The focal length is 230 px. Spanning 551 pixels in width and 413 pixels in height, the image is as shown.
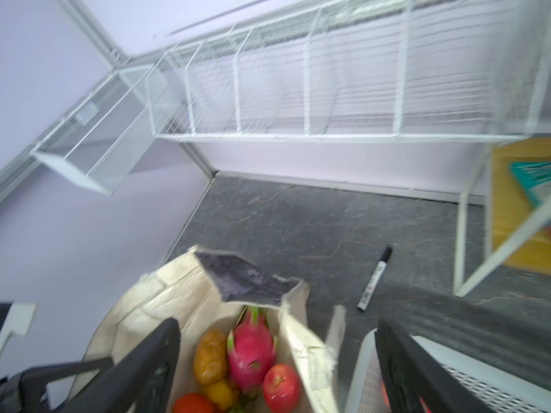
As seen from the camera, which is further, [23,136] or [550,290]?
[23,136]

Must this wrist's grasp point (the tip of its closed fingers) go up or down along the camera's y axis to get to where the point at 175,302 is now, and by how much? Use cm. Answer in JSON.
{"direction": "down", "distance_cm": 8.9}

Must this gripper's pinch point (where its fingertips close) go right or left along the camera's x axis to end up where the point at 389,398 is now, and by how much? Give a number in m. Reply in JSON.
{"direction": "right", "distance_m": 0.042}

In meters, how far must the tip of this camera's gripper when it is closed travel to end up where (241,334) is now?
0.377

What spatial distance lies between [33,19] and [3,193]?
0.326 metres

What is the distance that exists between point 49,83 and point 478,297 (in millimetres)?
918

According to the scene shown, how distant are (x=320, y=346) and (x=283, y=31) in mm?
412

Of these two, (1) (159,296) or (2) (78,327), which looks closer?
(1) (159,296)

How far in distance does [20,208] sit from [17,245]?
7.1 centimetres

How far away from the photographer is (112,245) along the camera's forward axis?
2.097ft

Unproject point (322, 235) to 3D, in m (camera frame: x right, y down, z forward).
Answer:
(0.116, 0.065, 0.567)

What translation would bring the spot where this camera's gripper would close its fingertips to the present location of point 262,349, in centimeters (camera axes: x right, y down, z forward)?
(-2.2, 18.7, 32.0)

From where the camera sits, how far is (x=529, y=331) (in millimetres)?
357

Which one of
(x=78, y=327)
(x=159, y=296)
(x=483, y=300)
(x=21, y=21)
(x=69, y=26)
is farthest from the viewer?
(x=78, y=327)

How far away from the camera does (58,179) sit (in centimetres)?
51.8

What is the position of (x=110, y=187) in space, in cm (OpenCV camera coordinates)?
(-33.4, -3.7, 47.0)

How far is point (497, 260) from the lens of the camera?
279 millimetres

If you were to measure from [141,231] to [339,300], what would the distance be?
592mm

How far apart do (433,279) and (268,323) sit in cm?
33.4

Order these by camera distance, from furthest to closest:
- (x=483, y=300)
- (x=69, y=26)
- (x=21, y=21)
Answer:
(x=69, y=26)
(x=21, y=21)
(x=483, y=300)

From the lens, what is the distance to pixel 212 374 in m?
0.384

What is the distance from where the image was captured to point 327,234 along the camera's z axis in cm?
56.3

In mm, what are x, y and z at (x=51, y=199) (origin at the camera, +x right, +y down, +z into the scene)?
(-495, -16, 514)

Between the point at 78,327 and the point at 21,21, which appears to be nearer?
the point at 21,21

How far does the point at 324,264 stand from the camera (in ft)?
1.731

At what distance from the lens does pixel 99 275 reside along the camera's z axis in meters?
0.622

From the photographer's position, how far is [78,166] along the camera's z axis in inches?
16.71
